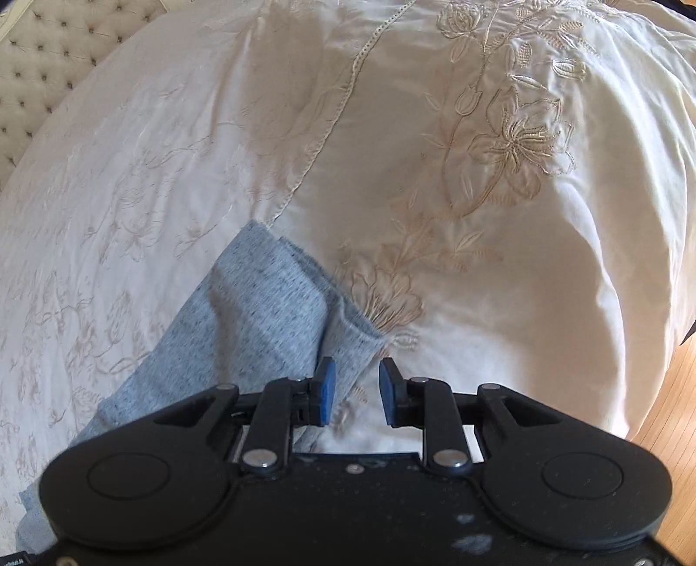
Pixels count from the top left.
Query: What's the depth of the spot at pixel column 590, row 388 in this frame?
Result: Depth: 150 mm.
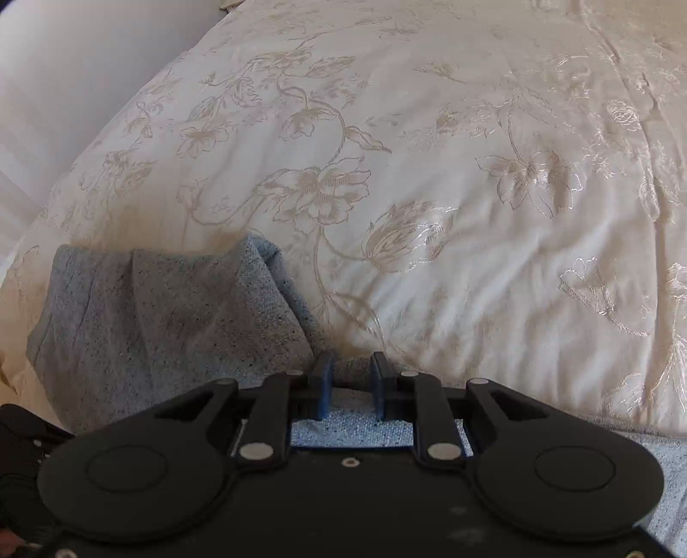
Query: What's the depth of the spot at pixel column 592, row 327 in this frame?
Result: Depth: 155 mm.
